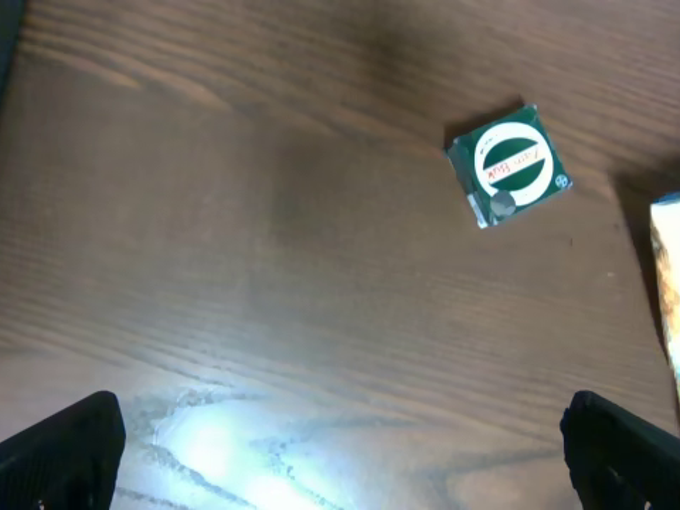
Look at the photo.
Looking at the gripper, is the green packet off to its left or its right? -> Right
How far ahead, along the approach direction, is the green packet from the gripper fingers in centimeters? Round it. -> Around 23 cm
